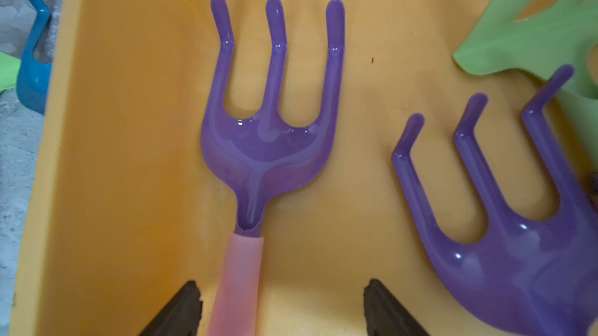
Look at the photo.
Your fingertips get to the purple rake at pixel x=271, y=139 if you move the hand one centimetre left, four centimetres up and five centimetres forward.
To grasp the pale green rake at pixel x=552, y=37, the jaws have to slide right.
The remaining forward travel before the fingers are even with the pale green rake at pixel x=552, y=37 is six centimetres.
